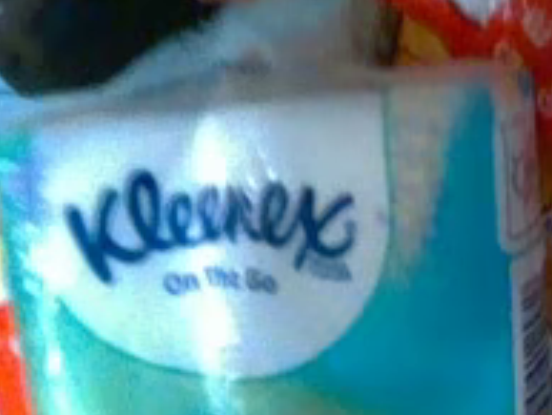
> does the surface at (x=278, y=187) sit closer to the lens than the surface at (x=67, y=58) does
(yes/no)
Yes
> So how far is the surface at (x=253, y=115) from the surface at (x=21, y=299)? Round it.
0.03 meters
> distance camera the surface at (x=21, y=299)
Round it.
0.09 meters
